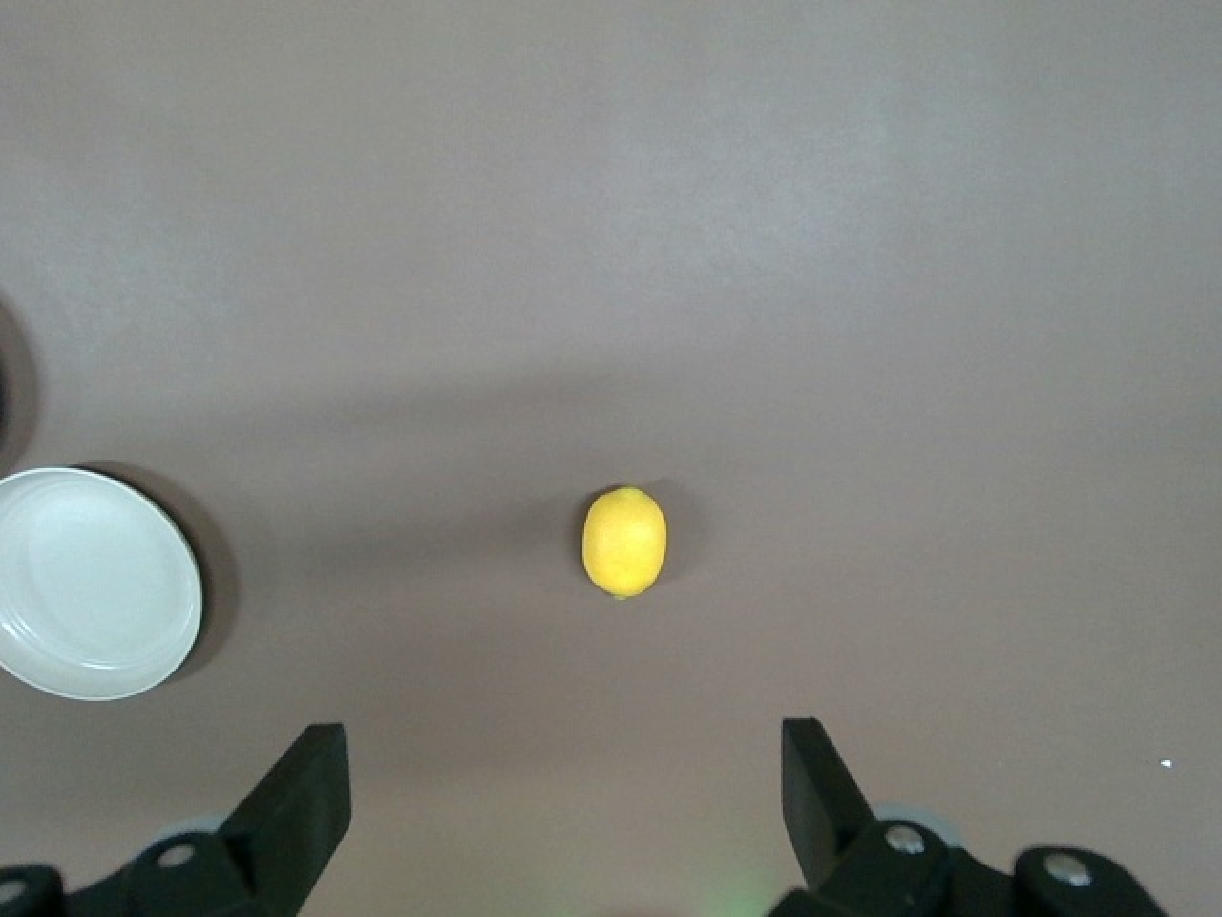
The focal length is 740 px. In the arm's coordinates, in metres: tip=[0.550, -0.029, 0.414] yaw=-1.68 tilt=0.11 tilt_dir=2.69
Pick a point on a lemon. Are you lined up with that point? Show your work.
Lemon: pixel (625, 543)
Where the gripper would land: (616, 419)
Offset right in the picture ≈ 0.007 m
Offset up in the picture ≈ -0.083 m
Picture right, in the arm's axes = (cos(yaw), sin(yaw)) = (cos(-1.68), sin(-1.68)) = (-0.109, -0.994)
Picture up, in the arm's axes = (-sin(yaw), cos(yaw)) = (0.994, -0.109)
Move = offset right × picture right + offset up × picture up = 0.007 × (-0.109, -0.994) + (-0.083) × (0.994, -0.109) = (-0.083, 0.002) m
Goal = tip + move = (0.550, -0.029) + (-0.083, 0.002) = (0.467, -0.027) m
Length of the move = √((-0.083)² + 0.002²) = 0.083 m
Lined up (within 0.02 m)? 0.083 ≥ 0.02, so no
